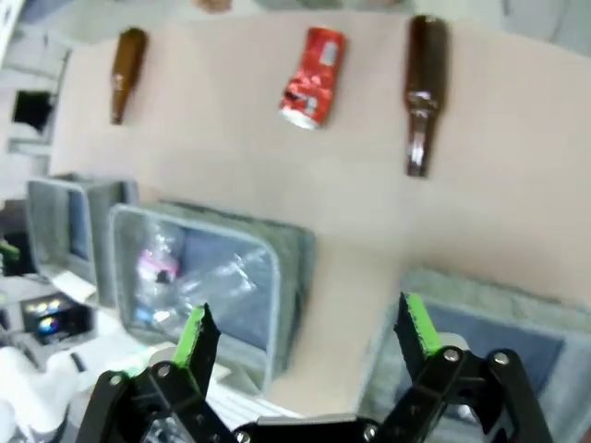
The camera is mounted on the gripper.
Point column 90, row 165 has a depth from the camera of 62 centimetres.
The segment joining point column 320, row 159 and point column 181, row 18 has a length of 160 centimetres.
In terms of distance to the camera, between point column 348, row 82 and point column 181, row 18 the larger belongs to point column 181, row 18.
The photo places point column 320, row 159 at a depth of 43 centimetres.
Depth comparison of point column 157, row 283 and point column 318, row 35: the farther is point column 157, row 283.
